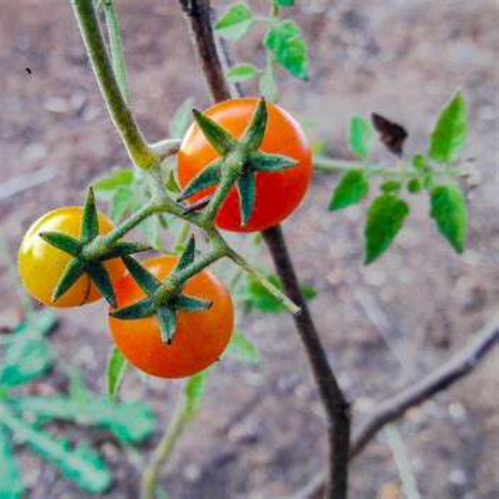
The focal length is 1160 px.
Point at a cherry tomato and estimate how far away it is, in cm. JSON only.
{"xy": [266, 183], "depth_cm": 20.9}
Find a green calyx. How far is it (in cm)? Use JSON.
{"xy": [235, 162], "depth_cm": 20.1}
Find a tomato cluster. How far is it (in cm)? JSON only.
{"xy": [198, 287], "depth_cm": 21.3}
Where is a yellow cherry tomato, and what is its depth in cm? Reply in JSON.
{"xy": [56, 260], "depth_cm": 21.4}
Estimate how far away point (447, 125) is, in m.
0.302
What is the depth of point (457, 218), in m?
0.285
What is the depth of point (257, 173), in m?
0.208
